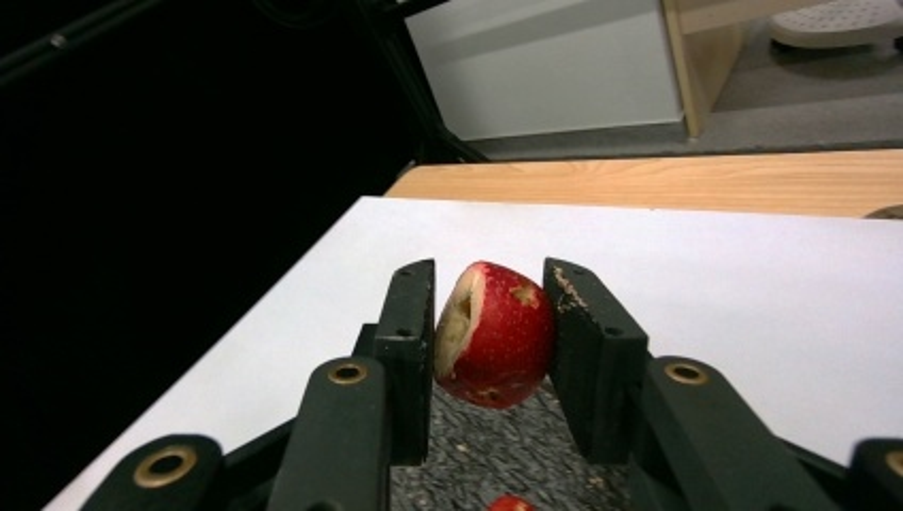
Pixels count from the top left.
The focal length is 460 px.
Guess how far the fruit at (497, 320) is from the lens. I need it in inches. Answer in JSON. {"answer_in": 3.4}
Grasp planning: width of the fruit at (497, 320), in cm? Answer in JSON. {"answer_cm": 2.3}
